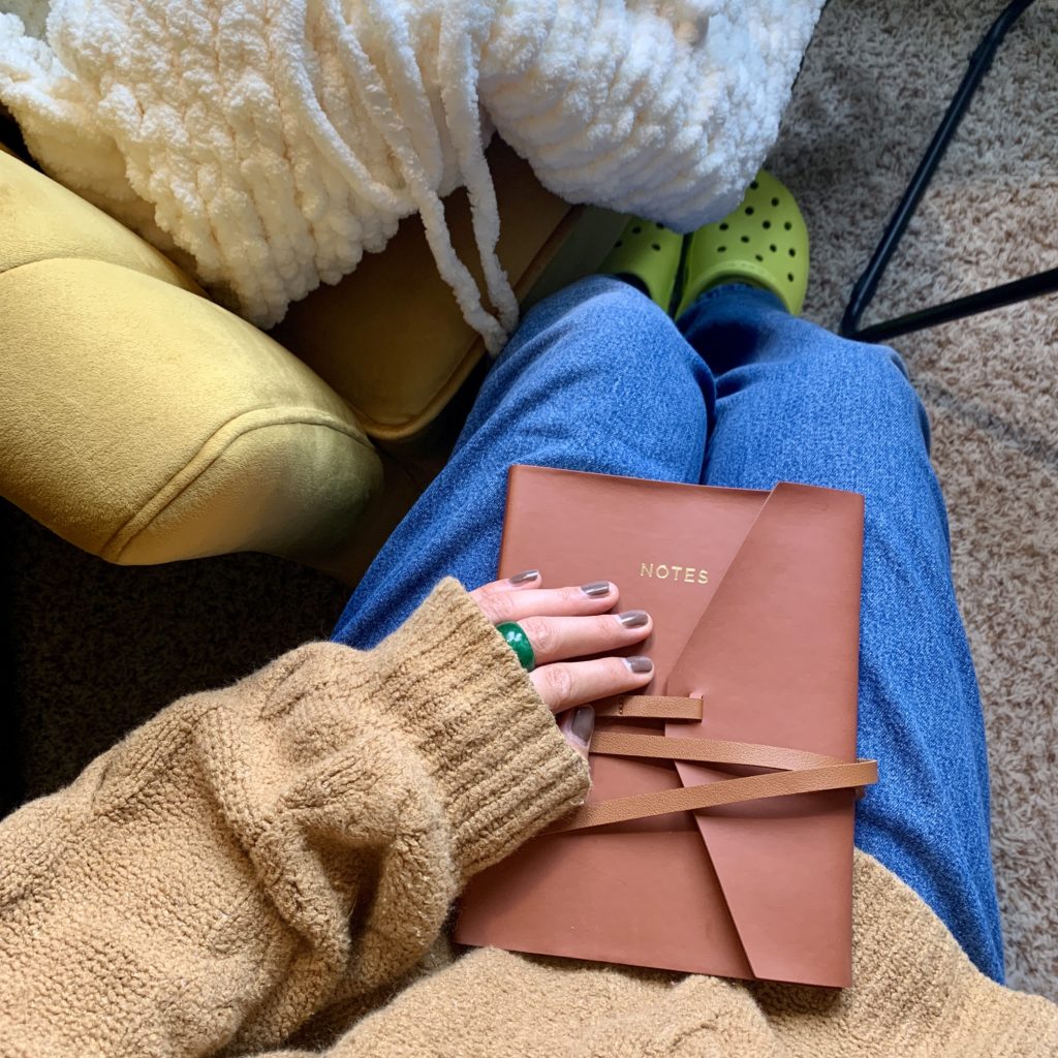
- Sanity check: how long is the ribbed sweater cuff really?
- 10.6 cm
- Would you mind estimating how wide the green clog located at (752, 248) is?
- 9.3 cm
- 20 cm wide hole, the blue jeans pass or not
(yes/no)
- no
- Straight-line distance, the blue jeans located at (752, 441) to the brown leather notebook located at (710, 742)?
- 17.6 cm
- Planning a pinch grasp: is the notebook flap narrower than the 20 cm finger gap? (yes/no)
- yes
